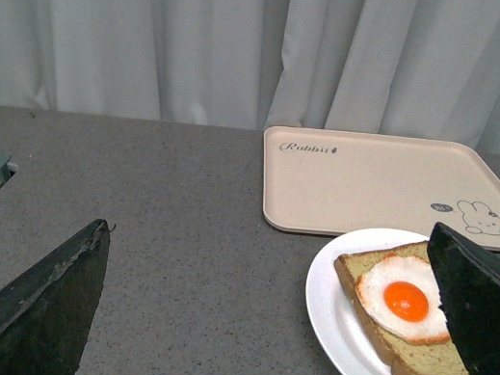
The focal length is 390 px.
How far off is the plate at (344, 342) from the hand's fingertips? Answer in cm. approximately 30.8 cm
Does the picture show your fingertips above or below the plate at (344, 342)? above
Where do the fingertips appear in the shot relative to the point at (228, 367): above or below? above
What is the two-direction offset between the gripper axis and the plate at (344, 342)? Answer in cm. 9.6 cm right, then 25.5 cm down
